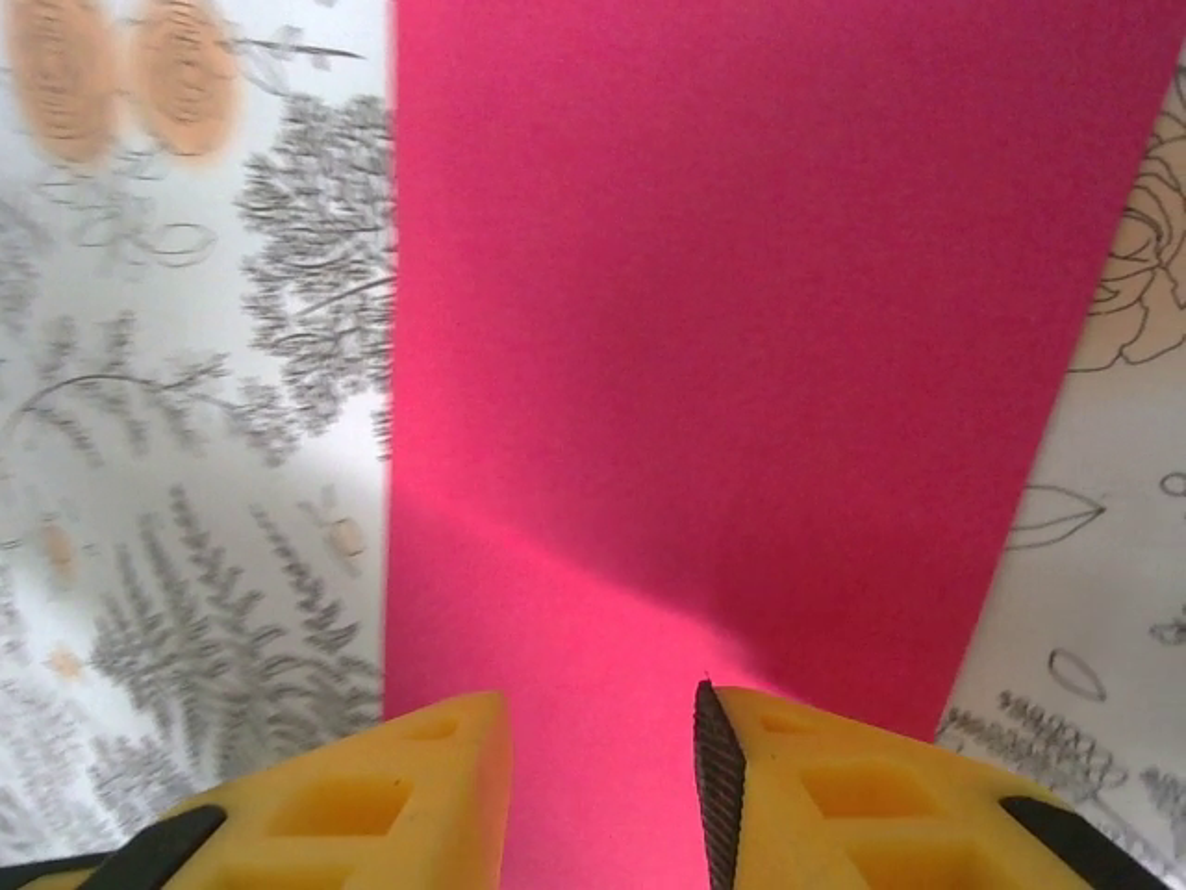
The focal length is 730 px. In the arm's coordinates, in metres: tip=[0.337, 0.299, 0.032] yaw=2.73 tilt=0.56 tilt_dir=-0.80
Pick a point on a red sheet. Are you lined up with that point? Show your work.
Red sheet: at (751, 260)
Where the gripper would land: (670, 652)
Offset right in the picture ~ 0.011 m
Offset up in the picture ~ 0.057 m
Picture right, in the arm's axes = (cos(yaw), sin(yaw)) = (cos(2.73), sin(2.73)) = (-0.916, 0.400)
Picture up, in the arm's axes = (-sin(yaw), cos(yaw)) = (-0.400, -0.916)
Move = offset right * picture right + offset up * picture up = 0.011 * (-0.916, 0.400) + 0.057 * (-0.400, -0.916) = (-0.033, -0.048) m
Target = tip + move = (0.337, 0.299) + (-0.033, -0.048) = (0.304, 0.251) m
Length of the move = sqrt((-0.033)**2 + (-0.048)**2) = 0.058 m
Lined up (within 0.02 m)? 0.058 >= 0.02, so no
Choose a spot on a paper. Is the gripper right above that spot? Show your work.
Paper: at (199, 240)
Where the gripper would land: (670, 652)
Offset right in the picture ~ -0.100 m
Offset up in the picture ~ 0.064 m
Picture right, in the arm's axes = (cos(yaw), sin(yaw)) = (cos(2.73), sin(2.73)) = (-0.916, 0.400)
Picture up, in the arm's axes = (-sin(yaw), cos(yaw)) = (-0.400, -0.916)
Move = offset right * picture right + offset up * picture up = -0.100 * (-0.916, 0.400) + 0.064 * (-0.400, -0.916) = (0.066, -0.099) m
Target = tip + move = (0.337, 0.299) + (0.066, -0.099) = (0.403, 0.200) m
Length of the move = sqrt(0.066**2 + (-0.099)**2) = 0.119 m
Lined up (within 0.02 m)? 0.119 >= 0.02, so no
